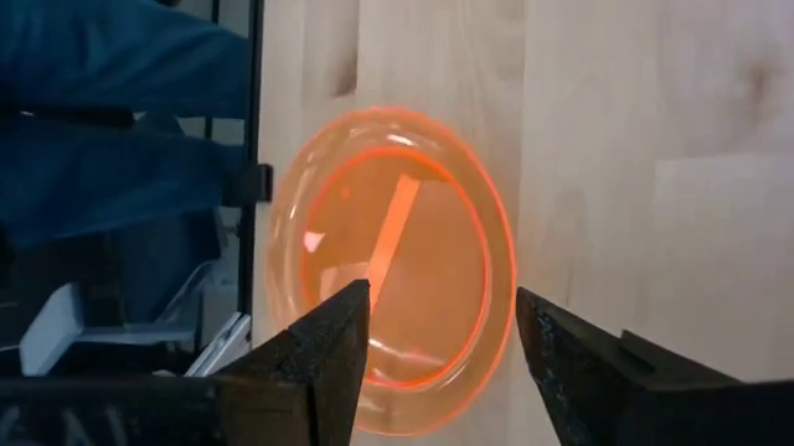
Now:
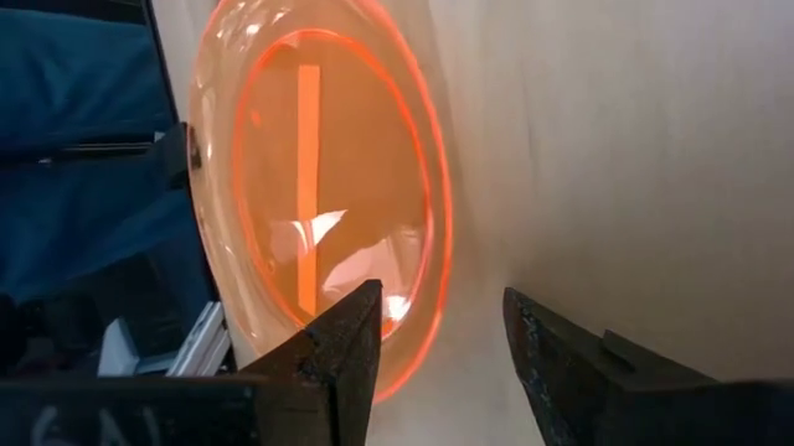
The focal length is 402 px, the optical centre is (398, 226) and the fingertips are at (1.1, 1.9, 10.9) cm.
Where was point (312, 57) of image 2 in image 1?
[417, 173]
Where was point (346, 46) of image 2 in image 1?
[449, 178]
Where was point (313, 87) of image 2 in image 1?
[409, 194]
